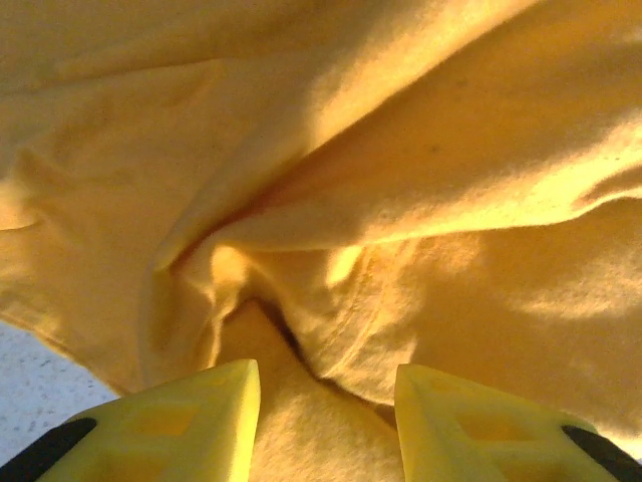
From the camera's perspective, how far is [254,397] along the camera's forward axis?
91 millimetres

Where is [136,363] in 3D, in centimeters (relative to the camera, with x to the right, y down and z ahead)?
(-7.9, 5.2, 16.6)

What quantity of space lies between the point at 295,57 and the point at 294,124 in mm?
37

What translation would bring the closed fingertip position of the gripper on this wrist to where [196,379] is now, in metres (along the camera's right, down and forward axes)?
(-0.027, -0.006, -0.014)

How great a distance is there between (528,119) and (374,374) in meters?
0.096

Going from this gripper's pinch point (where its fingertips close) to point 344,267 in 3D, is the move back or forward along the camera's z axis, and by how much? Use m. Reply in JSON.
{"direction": "forward", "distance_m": 0.035}

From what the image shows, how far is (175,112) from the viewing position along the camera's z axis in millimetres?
149

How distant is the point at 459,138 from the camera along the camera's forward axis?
0.119 meters

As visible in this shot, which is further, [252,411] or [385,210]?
[385,210]

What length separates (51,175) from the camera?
155mm

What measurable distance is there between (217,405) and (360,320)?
7.2 cm

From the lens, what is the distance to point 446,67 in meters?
0.120

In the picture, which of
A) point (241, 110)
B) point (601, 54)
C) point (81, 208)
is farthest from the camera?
point (81, 208)

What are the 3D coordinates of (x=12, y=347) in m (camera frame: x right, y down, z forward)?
(-0.151, 0.053, 0.189)

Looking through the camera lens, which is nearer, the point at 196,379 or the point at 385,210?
the point at 196,379

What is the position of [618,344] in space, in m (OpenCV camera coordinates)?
(0.094, 0.033, 0.123)

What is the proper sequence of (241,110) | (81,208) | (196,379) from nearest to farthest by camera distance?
1. (196,379)
2. (241,110)
3. (81,208)

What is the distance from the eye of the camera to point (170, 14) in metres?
0.144

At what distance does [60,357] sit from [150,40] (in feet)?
0.484

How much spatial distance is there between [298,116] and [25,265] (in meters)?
0.149

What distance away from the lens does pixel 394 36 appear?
10.6 centimetres

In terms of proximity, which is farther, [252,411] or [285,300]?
[285,300]

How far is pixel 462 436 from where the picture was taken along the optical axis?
61mm

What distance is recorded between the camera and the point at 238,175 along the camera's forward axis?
0.395 feet

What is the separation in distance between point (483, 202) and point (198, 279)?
9.4 cm

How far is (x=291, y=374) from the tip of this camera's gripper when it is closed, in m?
0.049

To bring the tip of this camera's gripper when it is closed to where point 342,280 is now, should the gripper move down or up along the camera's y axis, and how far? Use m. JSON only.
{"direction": "up", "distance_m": 0.021}
